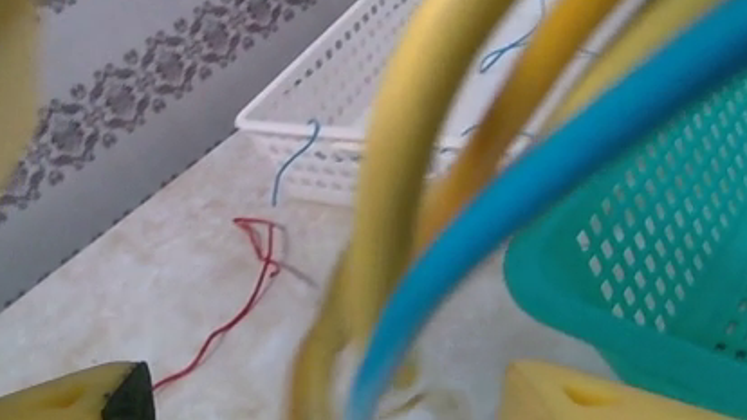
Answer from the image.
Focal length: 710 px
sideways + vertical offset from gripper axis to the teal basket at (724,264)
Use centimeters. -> right 20 centimeters, then down 14 centimeters
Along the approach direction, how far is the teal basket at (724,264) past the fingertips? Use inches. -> about 9 inches
